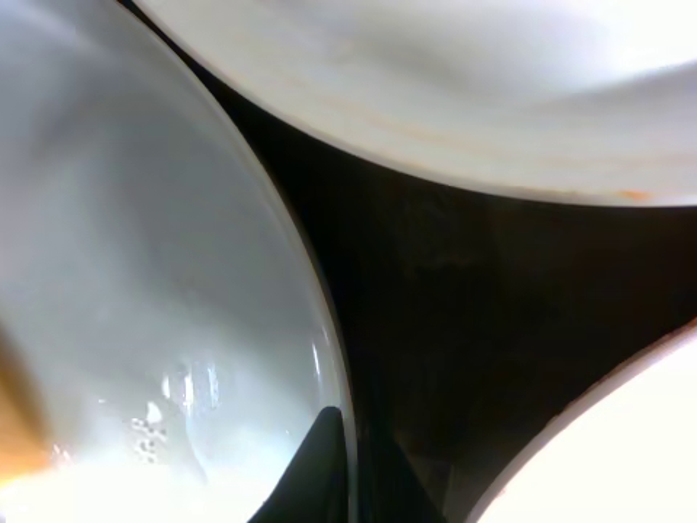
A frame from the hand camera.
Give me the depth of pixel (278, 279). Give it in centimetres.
10.8 centimetres
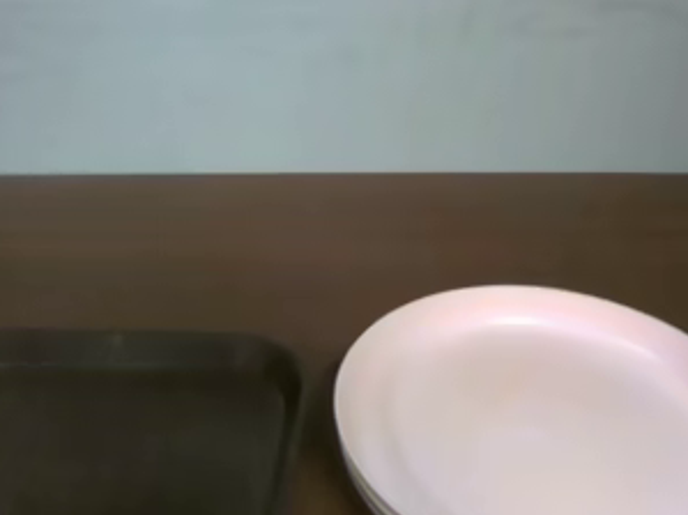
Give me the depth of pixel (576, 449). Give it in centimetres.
33.7 centimetres
